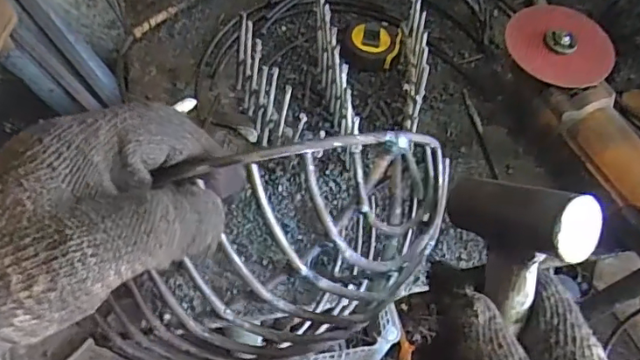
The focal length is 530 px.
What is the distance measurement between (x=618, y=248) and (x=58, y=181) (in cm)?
46.9

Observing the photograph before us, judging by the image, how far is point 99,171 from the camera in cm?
21.4

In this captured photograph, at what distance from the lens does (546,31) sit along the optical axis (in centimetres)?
49.4

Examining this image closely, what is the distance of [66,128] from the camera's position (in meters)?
0.213

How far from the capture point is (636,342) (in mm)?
1342

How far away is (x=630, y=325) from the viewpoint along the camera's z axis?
4.484 ft

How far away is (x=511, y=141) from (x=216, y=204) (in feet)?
1.320

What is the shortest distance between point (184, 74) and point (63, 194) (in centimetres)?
37.4

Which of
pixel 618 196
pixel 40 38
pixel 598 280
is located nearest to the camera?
pixel 618 196

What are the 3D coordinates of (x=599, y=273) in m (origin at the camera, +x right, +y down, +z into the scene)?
(0.713, 0.238, 1.359)

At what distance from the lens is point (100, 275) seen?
19.1 centimetres

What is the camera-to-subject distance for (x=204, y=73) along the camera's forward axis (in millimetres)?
555

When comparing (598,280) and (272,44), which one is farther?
(598,280)

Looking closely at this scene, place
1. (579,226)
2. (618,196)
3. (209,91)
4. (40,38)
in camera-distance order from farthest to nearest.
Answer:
(40,38) > (209,91) > (618,196) > (579,226)

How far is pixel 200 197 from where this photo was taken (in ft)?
0.716

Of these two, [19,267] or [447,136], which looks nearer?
[19,267]

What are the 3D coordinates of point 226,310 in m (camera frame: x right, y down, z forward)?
(-0.045, 0.064, 0.259)

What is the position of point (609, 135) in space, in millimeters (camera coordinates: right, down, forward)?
(256, -39, 471)

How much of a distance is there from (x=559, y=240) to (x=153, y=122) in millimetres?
182

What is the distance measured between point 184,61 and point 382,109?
0.709ft

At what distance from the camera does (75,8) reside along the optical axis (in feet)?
4.159

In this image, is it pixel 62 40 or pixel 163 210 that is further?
pixel 62 40

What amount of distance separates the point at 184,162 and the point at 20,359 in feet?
4.107
